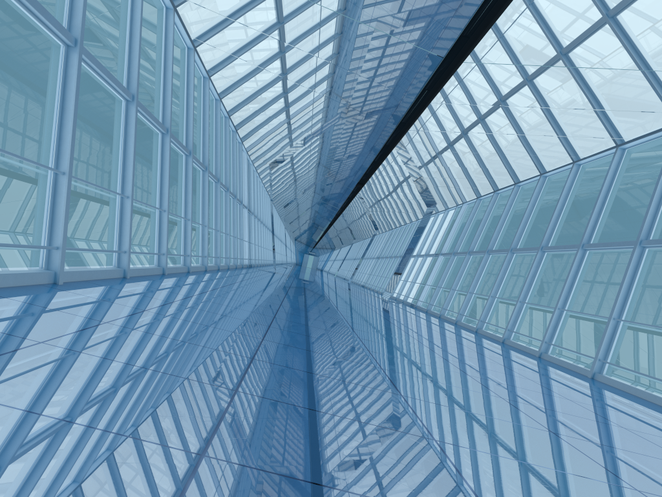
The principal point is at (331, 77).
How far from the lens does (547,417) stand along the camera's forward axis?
13.5ft

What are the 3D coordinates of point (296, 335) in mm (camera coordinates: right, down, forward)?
(-333, 2479, 5269)

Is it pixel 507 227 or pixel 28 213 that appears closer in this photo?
pixel 28 213

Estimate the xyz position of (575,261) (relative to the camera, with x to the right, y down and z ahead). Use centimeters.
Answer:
(489, 366, 1095)

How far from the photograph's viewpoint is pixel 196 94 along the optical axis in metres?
29.0

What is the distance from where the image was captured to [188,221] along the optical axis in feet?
35.6

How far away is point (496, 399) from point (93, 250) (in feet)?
13.7

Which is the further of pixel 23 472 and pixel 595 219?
pixel 595 219

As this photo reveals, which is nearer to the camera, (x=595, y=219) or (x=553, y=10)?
(x=553, y=10)

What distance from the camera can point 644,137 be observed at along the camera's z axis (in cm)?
1084

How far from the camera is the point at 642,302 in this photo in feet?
105

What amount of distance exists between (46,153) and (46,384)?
31.9 metres

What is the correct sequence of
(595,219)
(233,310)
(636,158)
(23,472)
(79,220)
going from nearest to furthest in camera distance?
(23,472)
(233,310)
(595,219)
(79,220)
(636,158)

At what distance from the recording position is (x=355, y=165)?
1615cm

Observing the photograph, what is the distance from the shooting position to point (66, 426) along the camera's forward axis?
178 centimetres

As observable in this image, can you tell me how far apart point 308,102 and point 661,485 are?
31.6 ft

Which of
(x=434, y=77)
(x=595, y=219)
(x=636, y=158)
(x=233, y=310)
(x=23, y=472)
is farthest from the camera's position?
(x=636, y=158)

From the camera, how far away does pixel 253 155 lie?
76.8 feet

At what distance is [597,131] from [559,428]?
778 cm

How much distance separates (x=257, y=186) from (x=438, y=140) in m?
13.3

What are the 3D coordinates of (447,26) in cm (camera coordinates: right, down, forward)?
(137, -60, 645)

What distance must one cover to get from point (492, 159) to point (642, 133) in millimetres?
3725

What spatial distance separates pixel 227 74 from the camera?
12.8m
